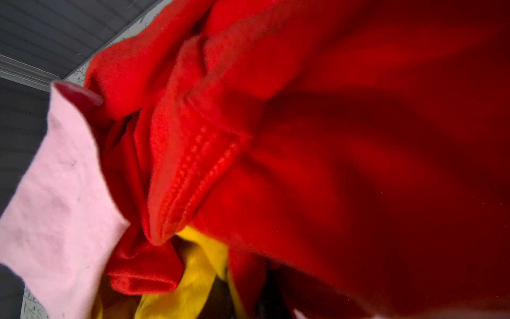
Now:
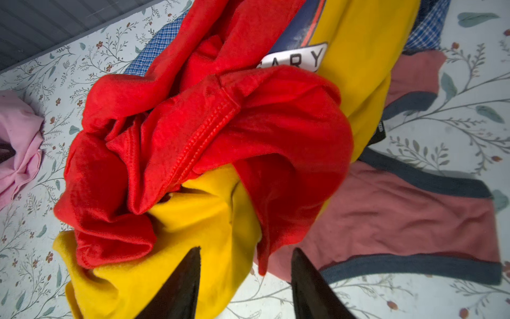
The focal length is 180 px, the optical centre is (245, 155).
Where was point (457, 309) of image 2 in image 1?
out of view
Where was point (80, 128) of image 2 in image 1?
hidden
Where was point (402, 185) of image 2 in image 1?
out of view
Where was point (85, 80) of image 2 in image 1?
hidden
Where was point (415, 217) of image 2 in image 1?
out of view
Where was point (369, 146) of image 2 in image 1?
out of view
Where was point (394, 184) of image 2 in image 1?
out of view
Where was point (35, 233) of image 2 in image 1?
hidden
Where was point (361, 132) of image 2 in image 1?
out of view
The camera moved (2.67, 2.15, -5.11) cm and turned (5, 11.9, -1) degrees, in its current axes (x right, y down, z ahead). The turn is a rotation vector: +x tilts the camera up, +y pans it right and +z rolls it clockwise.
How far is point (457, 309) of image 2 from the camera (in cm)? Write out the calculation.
Same point in image 1: out of view, so can't triangulate
Depth by eye ≈ 14.8 cm
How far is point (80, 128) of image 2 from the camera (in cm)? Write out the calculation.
Same point in image 1: hidden, so can't triangulate
Depth by eye ≈ 34.6 cm
